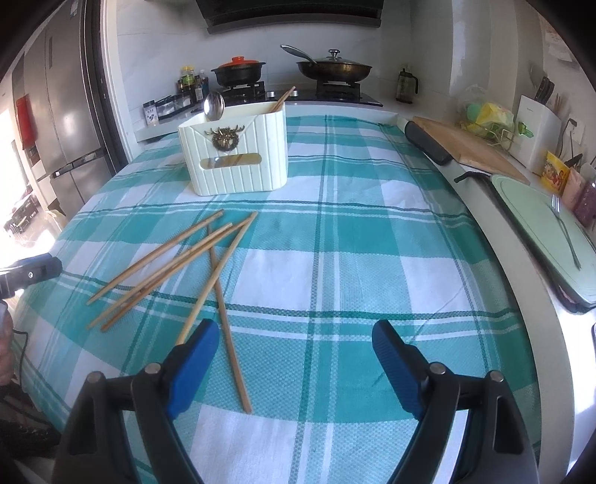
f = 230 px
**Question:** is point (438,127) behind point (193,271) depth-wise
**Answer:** Yes.

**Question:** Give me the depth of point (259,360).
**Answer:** Around 174 mm.

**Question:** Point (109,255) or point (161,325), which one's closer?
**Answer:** That's point (161,325).

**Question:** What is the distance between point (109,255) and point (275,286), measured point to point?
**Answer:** Around 270 mm.

